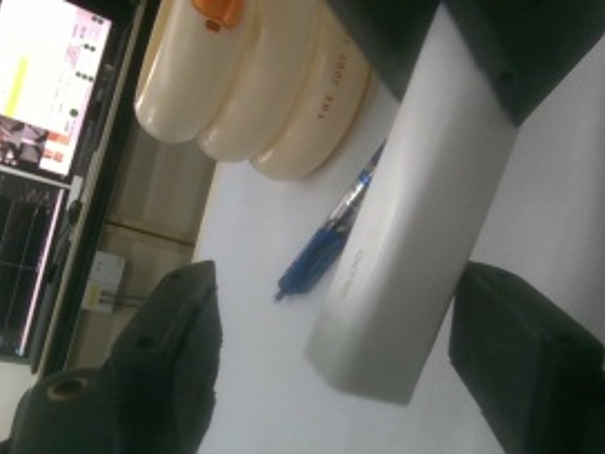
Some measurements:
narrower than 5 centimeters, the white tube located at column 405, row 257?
Yep

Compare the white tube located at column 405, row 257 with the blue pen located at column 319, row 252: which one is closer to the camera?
The white tube

